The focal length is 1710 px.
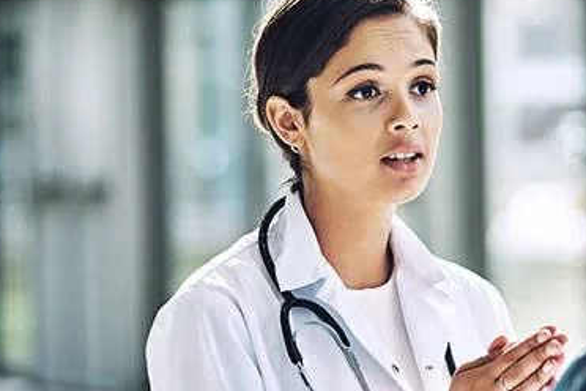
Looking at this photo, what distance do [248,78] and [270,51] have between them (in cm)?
17

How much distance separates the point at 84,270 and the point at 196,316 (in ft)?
27.4

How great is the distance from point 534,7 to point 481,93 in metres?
0.50

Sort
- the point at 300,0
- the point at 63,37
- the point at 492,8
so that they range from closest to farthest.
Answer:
the point at 300,0
the point at 492,8
the point at 63,37

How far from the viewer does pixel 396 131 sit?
188cm

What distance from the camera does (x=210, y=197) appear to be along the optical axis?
9669 mm

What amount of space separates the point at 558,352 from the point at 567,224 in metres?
6.40

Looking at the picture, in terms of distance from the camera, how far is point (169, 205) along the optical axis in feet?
32.4

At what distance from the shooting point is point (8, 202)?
433 inches

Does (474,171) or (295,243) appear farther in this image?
(474,171)

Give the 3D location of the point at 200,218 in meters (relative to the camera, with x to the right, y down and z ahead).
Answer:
(-0.52, 0.13, 9.71)

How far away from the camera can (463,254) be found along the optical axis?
27.3 feet

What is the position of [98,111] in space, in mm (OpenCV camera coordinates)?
(-1123, -488, 9924)

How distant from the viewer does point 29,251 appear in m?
10.5

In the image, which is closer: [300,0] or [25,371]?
[300,0]

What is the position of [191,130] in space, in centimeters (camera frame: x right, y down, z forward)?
(-58, -37, 974)

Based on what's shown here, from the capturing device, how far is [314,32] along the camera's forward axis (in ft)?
6.10

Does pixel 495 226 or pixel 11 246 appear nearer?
pixel 495 226

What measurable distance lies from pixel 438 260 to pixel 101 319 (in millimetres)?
8076

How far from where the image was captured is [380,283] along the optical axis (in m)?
1.99

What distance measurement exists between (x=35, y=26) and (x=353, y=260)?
855cm

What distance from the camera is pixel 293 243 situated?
6.16 ft

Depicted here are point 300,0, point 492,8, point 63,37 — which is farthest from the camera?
point 63,37
